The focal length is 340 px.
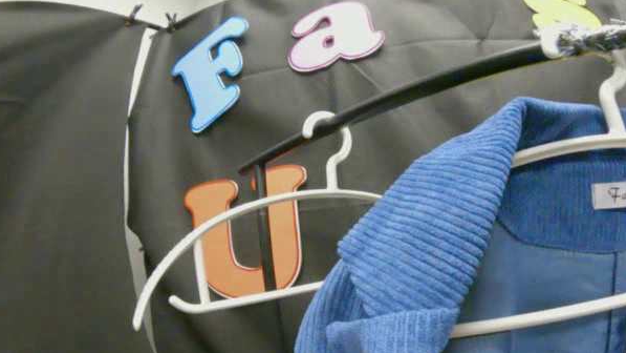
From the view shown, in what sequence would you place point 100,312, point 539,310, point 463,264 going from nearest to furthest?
1. point 463,264
2. point 539,310
3. point 100,312

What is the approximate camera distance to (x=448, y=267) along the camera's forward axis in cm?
10.1

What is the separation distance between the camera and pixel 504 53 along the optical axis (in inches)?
7.15

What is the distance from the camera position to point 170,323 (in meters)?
0.691

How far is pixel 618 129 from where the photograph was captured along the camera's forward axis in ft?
0.388

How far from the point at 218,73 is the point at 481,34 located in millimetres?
623

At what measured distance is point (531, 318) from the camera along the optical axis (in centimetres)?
11.9

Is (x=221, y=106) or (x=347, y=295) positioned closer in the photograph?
(x=347, y=295)

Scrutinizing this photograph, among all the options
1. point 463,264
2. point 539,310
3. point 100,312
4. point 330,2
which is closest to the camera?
point 463,264

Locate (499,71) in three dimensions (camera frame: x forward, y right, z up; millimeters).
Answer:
(193, 119, 88)

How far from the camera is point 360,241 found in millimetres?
125

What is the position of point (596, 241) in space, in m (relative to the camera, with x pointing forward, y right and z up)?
(0.123, 0.142, -0.029)

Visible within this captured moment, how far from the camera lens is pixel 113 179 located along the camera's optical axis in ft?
2.447

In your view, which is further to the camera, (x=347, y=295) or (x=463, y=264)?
(x=347, y=295)

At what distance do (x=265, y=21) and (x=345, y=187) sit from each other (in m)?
0.580

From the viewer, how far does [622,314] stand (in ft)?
0.347

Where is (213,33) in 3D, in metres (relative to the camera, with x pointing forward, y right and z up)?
(0.863, -0.300, 0.481)

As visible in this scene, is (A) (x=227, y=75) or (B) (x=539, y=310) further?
(A) (x=227, y=75)

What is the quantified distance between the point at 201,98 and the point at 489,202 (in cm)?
82.6

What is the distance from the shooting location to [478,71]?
0.661 feet

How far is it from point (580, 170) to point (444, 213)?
90mm

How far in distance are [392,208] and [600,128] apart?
12.5cm

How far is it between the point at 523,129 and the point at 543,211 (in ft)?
0.154
